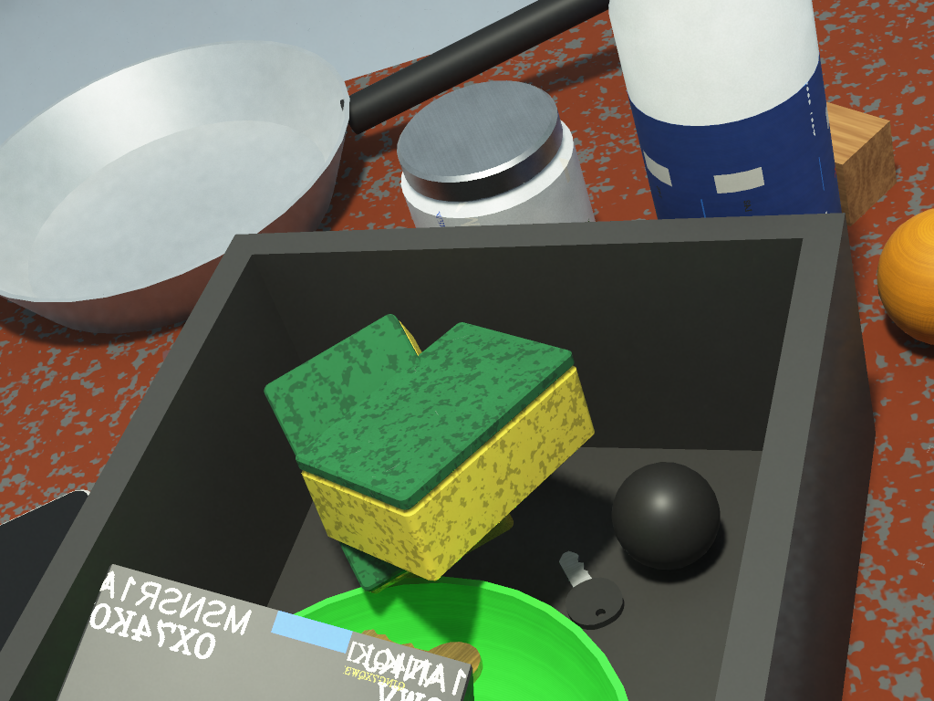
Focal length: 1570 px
- camera depth of the ball @ <666, 516>: 23.9 inches
- the pan @ <201, 165> distance from lens: 37.7 inches
- the key @ <590, 595> camera depth: 24.9 inches
- the spot at <404, 30> camera range: 97.6 inches
- the sponge @ <447, 448>/the spot at <79, 83> farther from lens: the spot at <79, 83>
- camera range to the spot at <676, 163>: 24.3 inches
